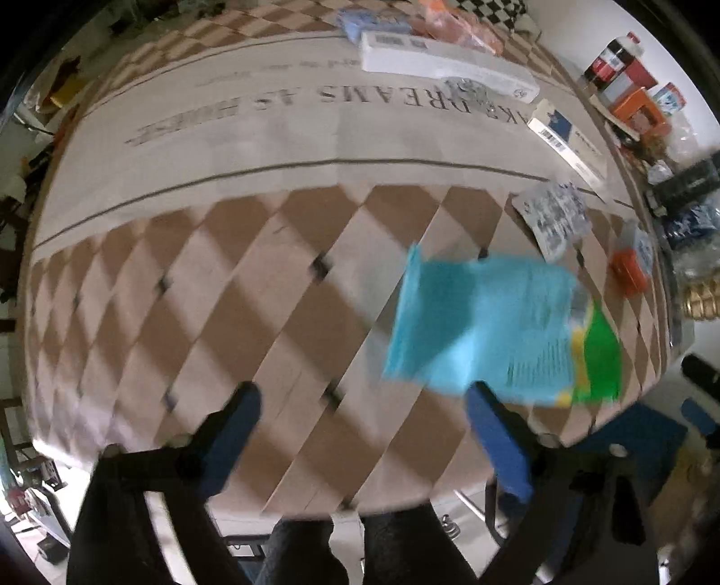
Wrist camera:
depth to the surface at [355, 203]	17 centimeters
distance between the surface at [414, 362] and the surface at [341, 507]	11 centimeters
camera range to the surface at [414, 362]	15 centimeters
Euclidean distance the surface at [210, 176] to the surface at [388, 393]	19 centimeters
